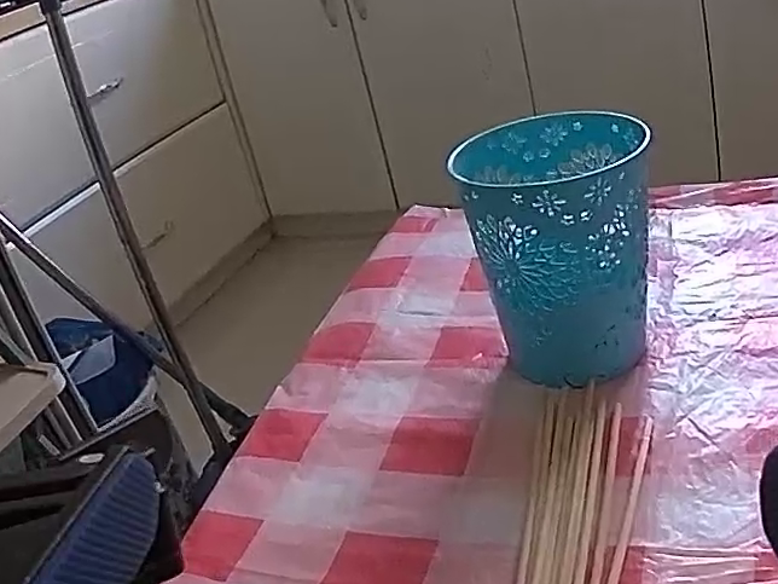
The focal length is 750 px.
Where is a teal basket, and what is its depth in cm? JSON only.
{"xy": [551, 186], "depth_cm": 42.2}
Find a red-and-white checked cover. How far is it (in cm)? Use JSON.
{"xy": [364, 525], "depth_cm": 41.5}
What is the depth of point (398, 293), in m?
0.657
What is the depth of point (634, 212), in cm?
45.7
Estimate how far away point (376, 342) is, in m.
0.597
